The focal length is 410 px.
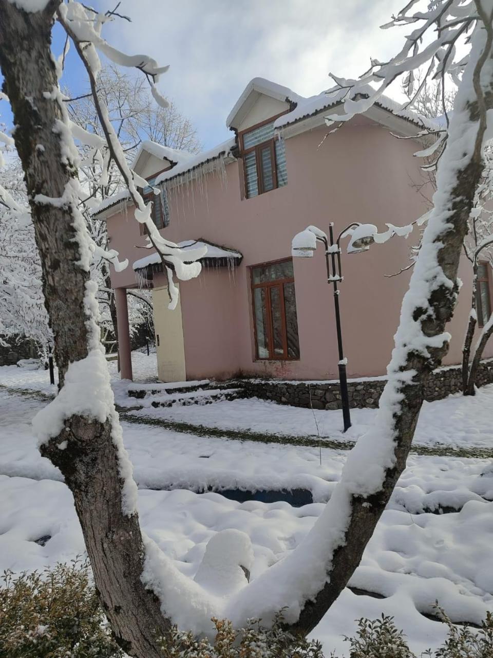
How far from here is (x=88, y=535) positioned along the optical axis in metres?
1.73

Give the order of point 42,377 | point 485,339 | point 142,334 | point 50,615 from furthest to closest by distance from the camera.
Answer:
1. point 142,334
2. point 42,377
3. point 485,339
4. point 50,615

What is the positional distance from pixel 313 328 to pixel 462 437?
3574 millimetres

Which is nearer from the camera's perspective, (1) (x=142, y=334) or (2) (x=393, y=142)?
(2) (x=393, y=142)

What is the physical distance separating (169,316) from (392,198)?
19.2ft

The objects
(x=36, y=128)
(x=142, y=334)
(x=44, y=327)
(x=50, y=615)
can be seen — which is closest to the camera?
(x=36, y=128)

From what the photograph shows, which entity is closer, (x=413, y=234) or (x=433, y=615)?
(x=433, y=615)

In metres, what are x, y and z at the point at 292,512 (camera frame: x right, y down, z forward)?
(0.44, 1.74, 3.90)

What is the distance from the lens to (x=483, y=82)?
1793 millimetres

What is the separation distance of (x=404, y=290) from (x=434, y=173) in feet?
8.61

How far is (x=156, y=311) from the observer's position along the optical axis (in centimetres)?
1087

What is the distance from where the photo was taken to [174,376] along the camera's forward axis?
10.3 metres

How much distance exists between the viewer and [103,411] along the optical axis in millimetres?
1640

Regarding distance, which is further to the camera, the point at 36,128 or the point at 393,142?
the point at 393,142

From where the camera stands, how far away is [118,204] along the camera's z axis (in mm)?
12523

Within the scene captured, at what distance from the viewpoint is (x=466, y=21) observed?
7.14 feet

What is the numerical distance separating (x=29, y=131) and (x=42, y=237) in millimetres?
395

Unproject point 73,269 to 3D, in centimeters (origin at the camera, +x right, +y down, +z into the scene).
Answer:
(-69, -24, 164)

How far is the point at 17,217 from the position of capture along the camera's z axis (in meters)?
2.10

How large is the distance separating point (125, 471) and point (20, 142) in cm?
138

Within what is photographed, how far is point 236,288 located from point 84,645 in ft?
28.2

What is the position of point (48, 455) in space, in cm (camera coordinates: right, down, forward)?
(-78, 50, 162)

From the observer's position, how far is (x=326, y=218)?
850 centimetres
